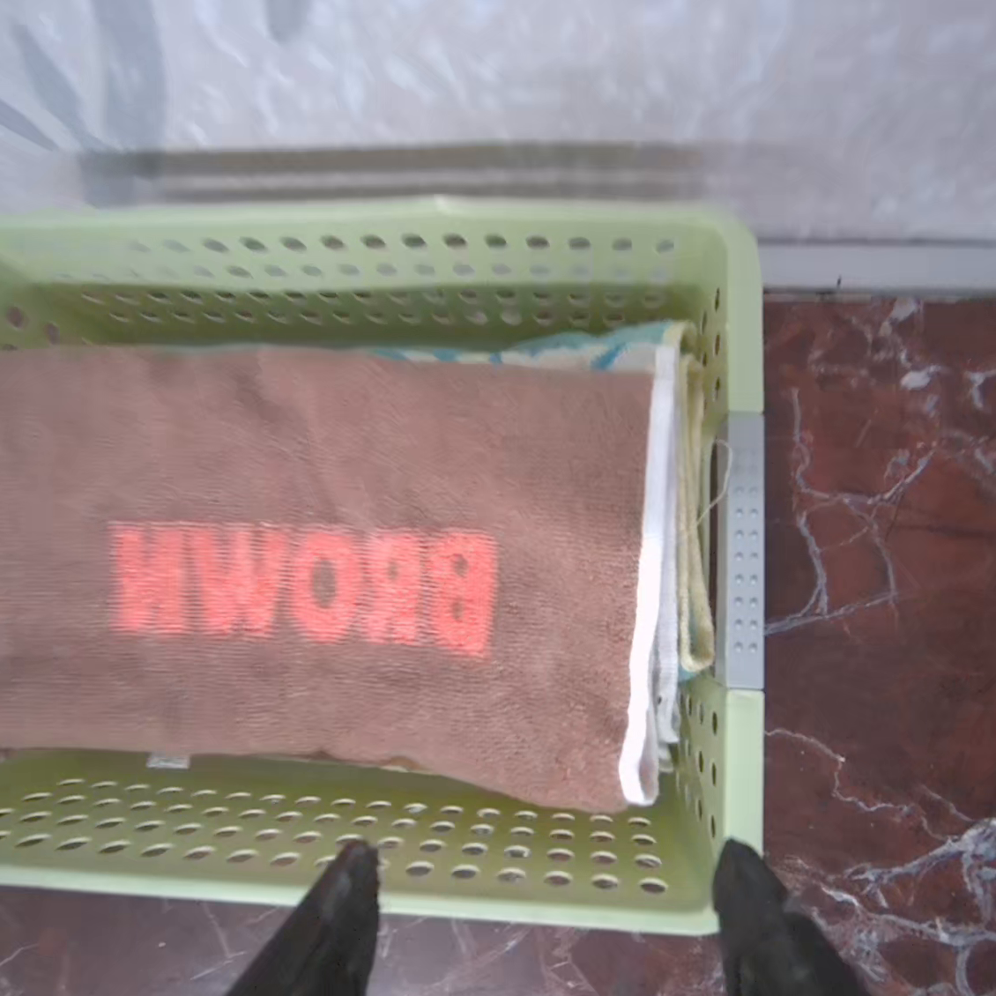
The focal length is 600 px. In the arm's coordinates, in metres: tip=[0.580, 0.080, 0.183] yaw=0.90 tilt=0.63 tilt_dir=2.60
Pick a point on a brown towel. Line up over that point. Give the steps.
Brown towel: at (305, 553)
Where the gripper would land: (560, 749)
Gap right in the picture ≈ -0.093 m
Gap up in the picture ≈ 0.060 m
Picture right, in the arm's axes = (cos(yaw), sin(yaw)) = (cos(0.90), sin(0.90)) = (0.622, 0.783)
Picture up, in the arm's axes = (-sin(yaw), cos(yaw)) = (-0.783, 0.622)
Move = gap right · picture right + gap up · picture up = -0.093 · (0.622, 0.783) + 0.060 · (-0.783, 0.622) = (-0.105, -0.035) m
Goal = tip + move = (0.580, 0.080) + (-0.105, -0.035) = (0.475, 0.045) m
Distance to move = √((-0.105)² + (-0.035)²) = 0.111 m
Lined up before moving (within 0.02 m)? 0.111 ≥ 0.02, so no
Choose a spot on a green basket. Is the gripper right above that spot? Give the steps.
Green basket: at (416, 270)
Where the gripper would land: (560, 749)
Gap right in the picture ≈ -0.055 m
Gap up in the picture ≈ 0.162 m
Picture right, in the arm's axes = (cos(yaw), sin(yaw)) = (cos(0.90), sin(0.90)) = (0.622, 0.783)
Picture up, in the arm's axes = (-sin(yaw), cos(yaw)) = (-0.783, 0.622)
Move = gap right · picture right + gap up · picture up = -0.055 · (0.622, 0.783) + 0.162 · (-0.783, 0.622) = (-0.161, 0.058) m
Goal = tip + move = (0.580, 0.080) + (-0.161, 0.058) = (0.419, 0.138) m
Distance to move = √((-0.161)² + 0.058²) = 0.171 m
Lined up (within 0.02 m)? 0.171 ≥ 0.02, so no
